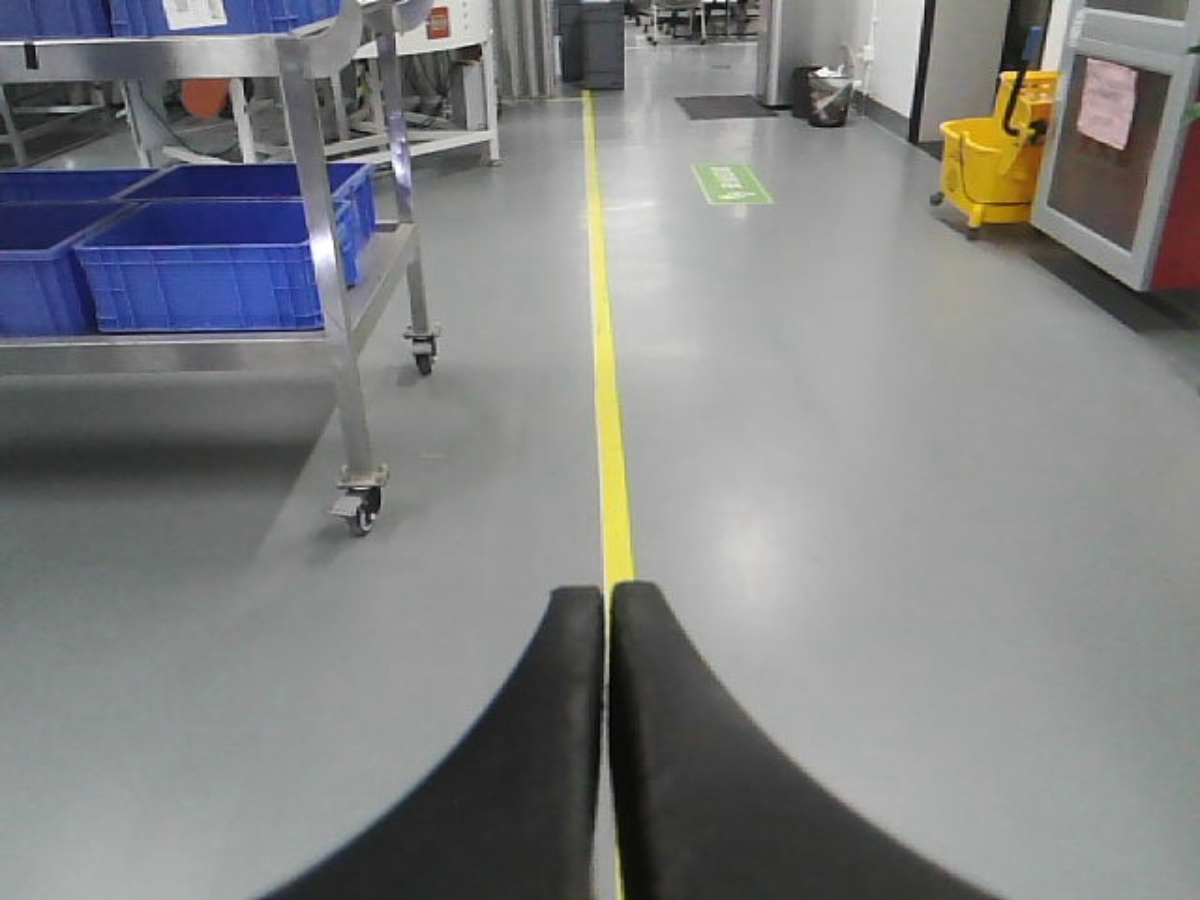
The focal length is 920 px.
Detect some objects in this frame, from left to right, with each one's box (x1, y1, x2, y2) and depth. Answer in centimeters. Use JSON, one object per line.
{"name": "metal rack", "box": [0, 0, 439, 536], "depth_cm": 139.9}
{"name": "blue plastic bin", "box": [0, 202, 122, 336], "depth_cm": 164.4}
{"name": "blue plastic bin", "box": [0, 169, 158, 202], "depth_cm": 217.9}
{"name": "blue plastic bin", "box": [75, 201, 322, 332], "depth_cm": 164.3}
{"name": "blue plastic bin", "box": [120, 163, 375, 285], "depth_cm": 200.5}
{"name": "yellow mop bucket", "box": [930, 71, 1058, 238], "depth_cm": 313.1}

